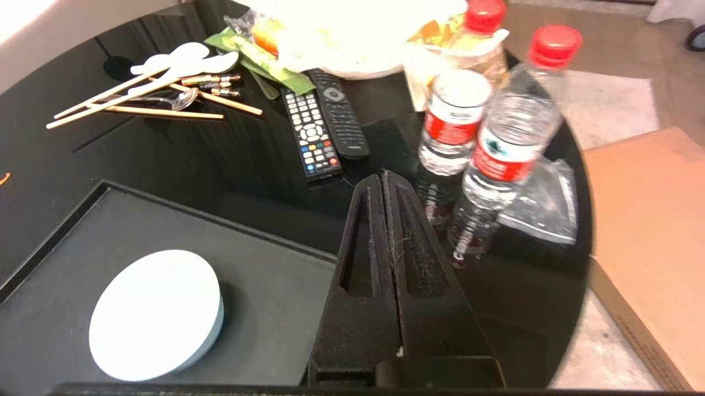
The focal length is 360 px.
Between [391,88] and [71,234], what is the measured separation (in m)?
0.493

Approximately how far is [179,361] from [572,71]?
146.6 cm

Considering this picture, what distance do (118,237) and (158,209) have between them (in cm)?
5.5

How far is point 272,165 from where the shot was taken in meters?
0.494

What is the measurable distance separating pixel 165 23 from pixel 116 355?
710 millimetres

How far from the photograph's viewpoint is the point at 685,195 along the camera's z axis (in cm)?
84.1

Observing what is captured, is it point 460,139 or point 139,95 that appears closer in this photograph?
point 460,139

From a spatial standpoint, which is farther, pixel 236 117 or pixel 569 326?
pixel 236 117

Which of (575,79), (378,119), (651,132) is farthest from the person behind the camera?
(575,79)

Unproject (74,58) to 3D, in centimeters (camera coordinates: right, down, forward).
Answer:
(-55.9, -28.5, 70.3)

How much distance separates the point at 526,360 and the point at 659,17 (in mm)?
1662

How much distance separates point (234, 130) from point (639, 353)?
34.94 inches

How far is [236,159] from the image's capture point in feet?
1.656

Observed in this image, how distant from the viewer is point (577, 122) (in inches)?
43.93

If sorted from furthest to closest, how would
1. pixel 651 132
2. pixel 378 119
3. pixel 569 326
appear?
1. pixel 651 132
2. pixel 378 119
3. pixel 569 326

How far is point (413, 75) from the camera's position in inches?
20.11

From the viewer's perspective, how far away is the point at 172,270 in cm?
36.4

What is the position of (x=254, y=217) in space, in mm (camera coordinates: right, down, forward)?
(-123, 22, 442)

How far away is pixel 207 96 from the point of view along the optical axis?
587mm

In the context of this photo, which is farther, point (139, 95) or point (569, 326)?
point (139, 95)

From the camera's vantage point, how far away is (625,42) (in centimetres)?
133.0

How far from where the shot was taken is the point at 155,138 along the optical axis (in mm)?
544

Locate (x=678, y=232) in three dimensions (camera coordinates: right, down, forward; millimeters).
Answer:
(735, 73, 789)
